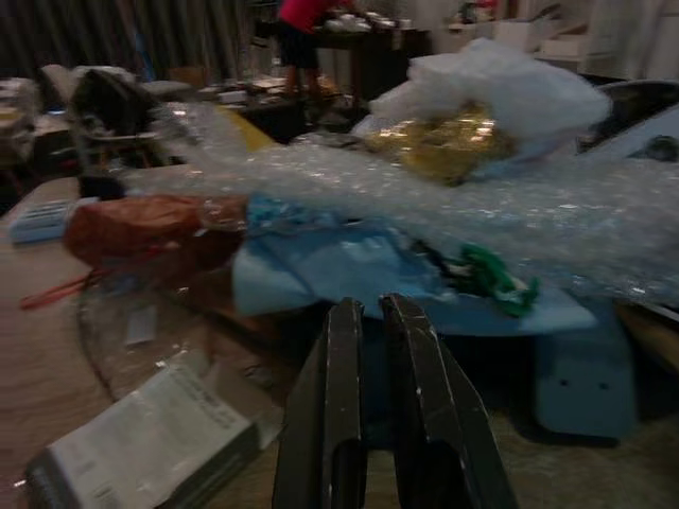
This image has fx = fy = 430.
what depth is the spot at (620, 383) at
A. 22.1 cm B. 48.2 cm C. 10.1 cm D. 4.6 cm
Answer:
A.
Of the two, the spot at (454, 92) and the flat grey packet at (149, 441), which is closest to the camera?
A. the spot at (454, 92) B. the flat grey packet at (149, 441)
Answer:
B.
How far from the flat grey packet at (149, 441) is the spot at (454, 92)?
A. 27.9 cm B. 18.4 cm
Answer:
A.
Say the depth of the spot at (463, 436).
A. 12.4 cm B. 6.6 cm C. 23.4 cm
Answer:
B.
What's the range from the camera to the spot at (352, 305)?
A. 4.7 cm B. 2.3 cm C. 9.6 cm D. 19.9 cm
Answer:
C.
Find the depth of the spot at (336, 321).
A. 9.0 cm B. 16.0 cm
Answer:
A.
Estimate how far from the lens the spot at (661, 195) is.
A. 23.8 cm B. 46.6 cm
Answer:
A.
